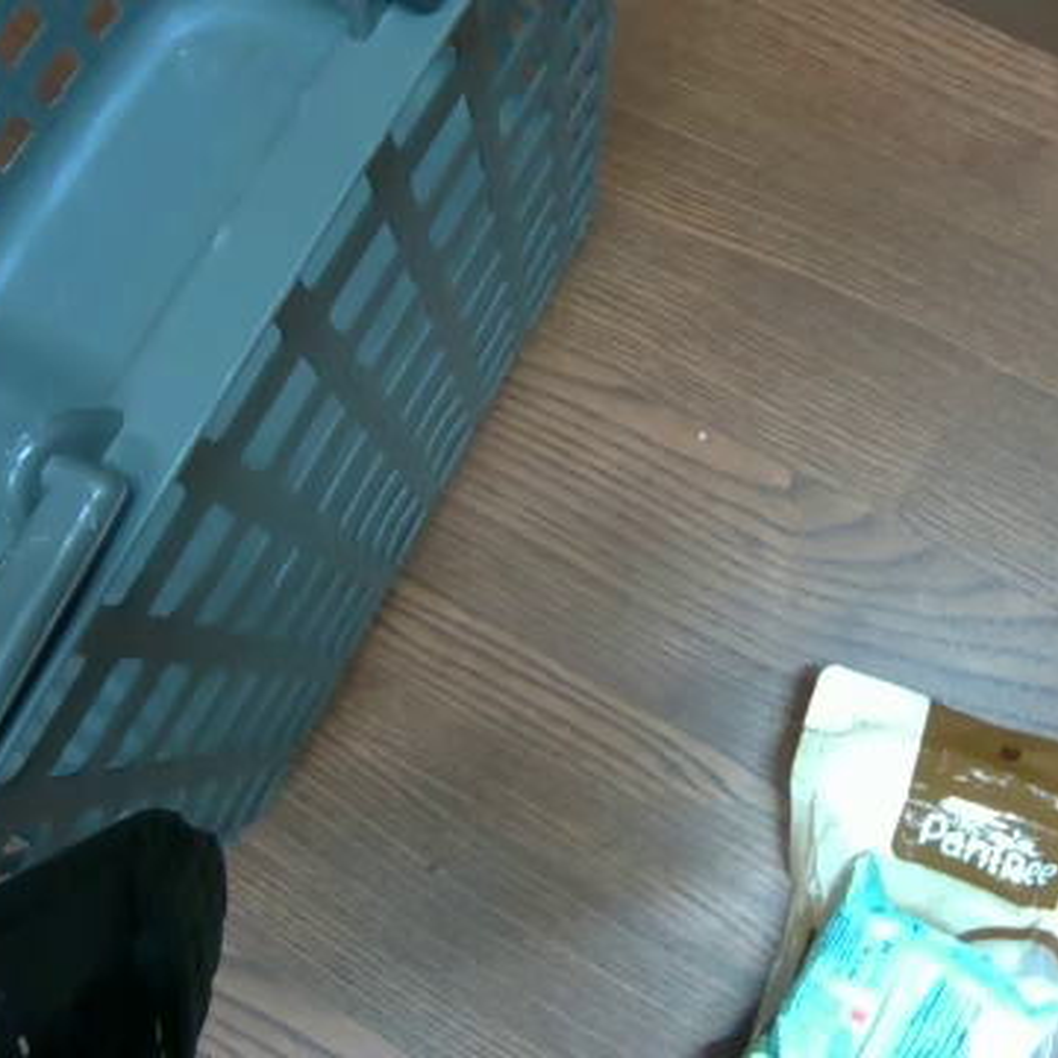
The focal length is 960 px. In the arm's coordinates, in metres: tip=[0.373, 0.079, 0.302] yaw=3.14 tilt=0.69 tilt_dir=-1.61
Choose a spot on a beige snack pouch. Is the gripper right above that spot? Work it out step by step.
Beige snack pouch: pixel (1000, 821)
Spot straight below the gripper: (640, 782)
Offset right in the image ~ 0.135 m
Offset up in the image ~ -0.012 m
Image right, in the arm's axes = (cos(yaw), sin(yaw)) = (cos(3.14), sin(3.14)) = (-1.000, 0.002)
Image up, in the arm's axes = (-sin(yaw), cos(yaw)) = (-0.002, -1.000)
Move = offset right * image right + offset up * image up = 0.135 * (-1.000, 0.002) + (-0.012) * (-0.002, -1.000) = (-0.135, 0.012) m
Goal = tip + move = (0.373, 0.079) + (-0.135, 0.012) = (0.238, 0.091) m
Length of the move = sqrt((-0.135)**2 + 0.012**2) = 0.136 m
Lined up (within 0.02 m)? 0.136 >= 0.02, so no
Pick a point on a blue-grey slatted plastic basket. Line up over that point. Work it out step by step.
Blue-grey slatted plastic basket: pixel (151, 245)
Spot straight below the gripper: (640, 782)
Offset right in the image ~ -0.224 m
Offset up in the image ~ 0.232 m
Image right, in the arm's axes = (cos(yaw), sin(yaw)) = (cos(3.14), sin(3.14)) = (-1.000, 0.002)
Image up, in the arm's axes = (-sin(yaw), cos(yaw)) = (-0.002, -1.000)
Move = offset right * image right + offset up * image up = -0.224 * (-1.000, 0.002) + 0.232 * (-0.002, -1.000) = (0.224, -0.232) m
Goal = tip + move = (0.373, 0.079) + (0.224, -0.232) = (0.597, -0.153) m
Length of the move = sqrt(0.224**2 + (-0.232)**2) = 0.322 m
Lined up to begin with (within 0.02 m)? 0.322 >= 0.02, so no
